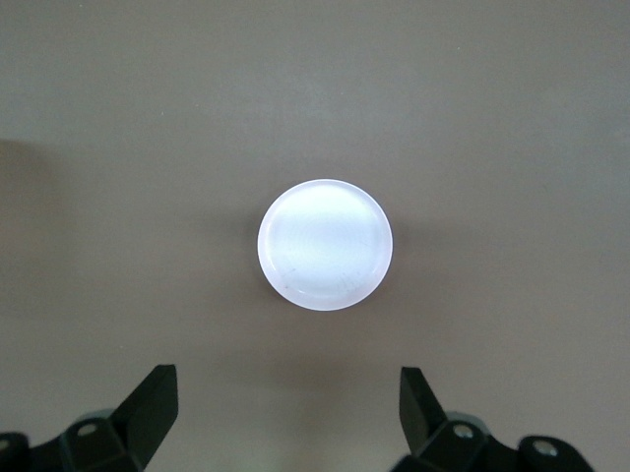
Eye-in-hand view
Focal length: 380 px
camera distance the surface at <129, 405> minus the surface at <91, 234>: -16.4 inches
